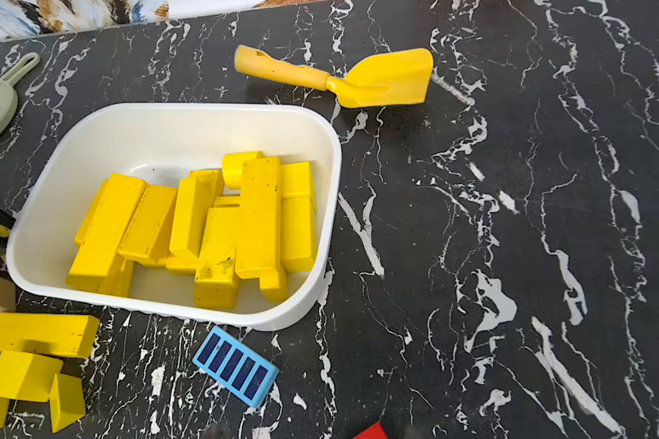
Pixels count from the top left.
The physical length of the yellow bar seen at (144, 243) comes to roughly six centimetres.
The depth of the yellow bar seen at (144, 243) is twenty-eight centimetres.
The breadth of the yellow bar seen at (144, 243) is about three centimetres.
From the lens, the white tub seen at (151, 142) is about thirty-four centimetres away.
